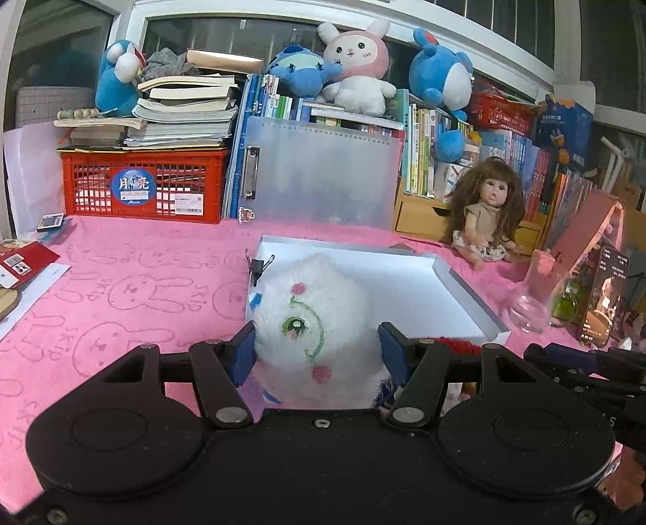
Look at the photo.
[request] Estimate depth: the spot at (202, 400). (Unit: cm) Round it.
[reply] around 6 cm
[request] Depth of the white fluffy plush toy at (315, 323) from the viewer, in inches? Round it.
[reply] around 5 in
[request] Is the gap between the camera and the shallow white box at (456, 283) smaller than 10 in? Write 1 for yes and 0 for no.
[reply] 0
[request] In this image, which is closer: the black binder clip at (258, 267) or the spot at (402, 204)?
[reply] the black binder clip at (258, 267)
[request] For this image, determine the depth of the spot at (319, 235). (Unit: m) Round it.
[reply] around 0.57 m
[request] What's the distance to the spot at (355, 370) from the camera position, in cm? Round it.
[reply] around 13 cm
